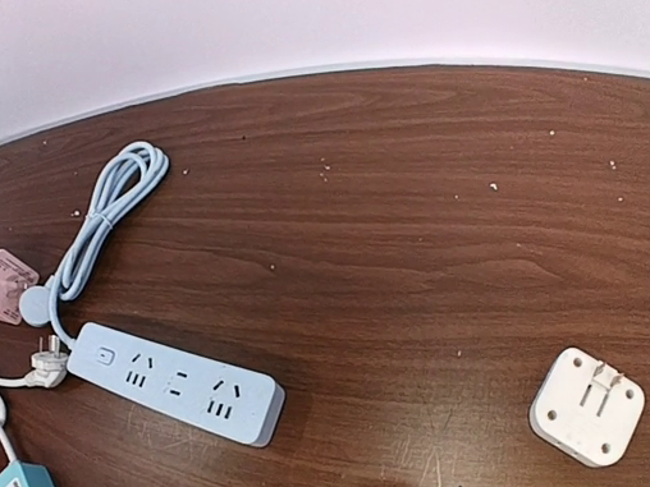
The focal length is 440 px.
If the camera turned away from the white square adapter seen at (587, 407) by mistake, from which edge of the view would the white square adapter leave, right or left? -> right
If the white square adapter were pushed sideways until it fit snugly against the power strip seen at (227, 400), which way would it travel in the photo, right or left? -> left
